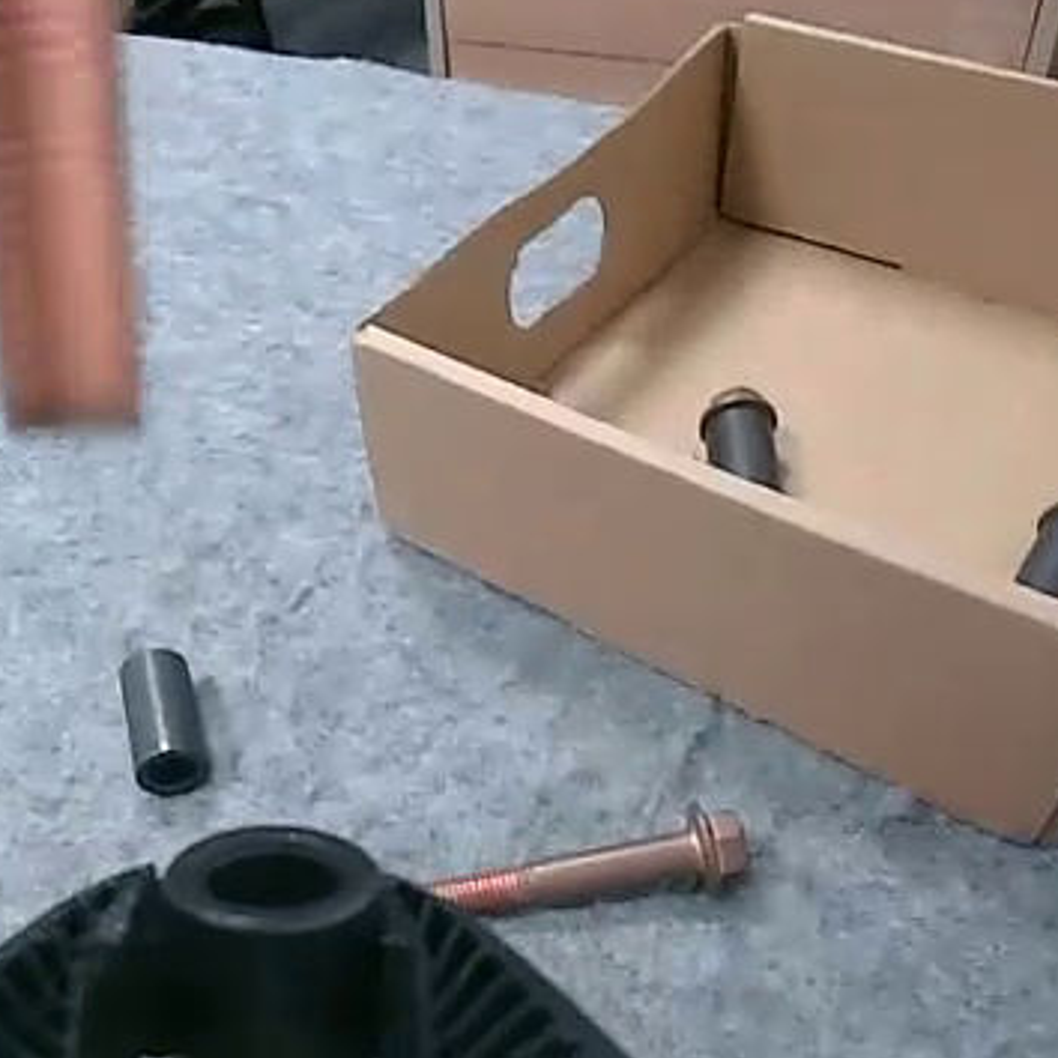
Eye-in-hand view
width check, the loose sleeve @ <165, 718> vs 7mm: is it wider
Yes
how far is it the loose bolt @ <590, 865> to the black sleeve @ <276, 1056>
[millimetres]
171
